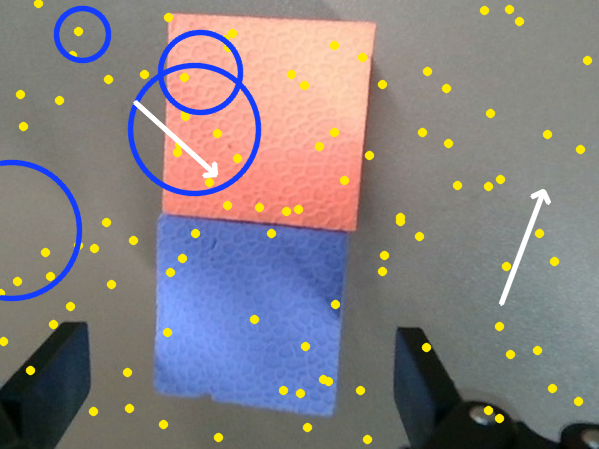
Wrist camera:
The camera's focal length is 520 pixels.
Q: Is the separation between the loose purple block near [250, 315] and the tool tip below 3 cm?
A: yep
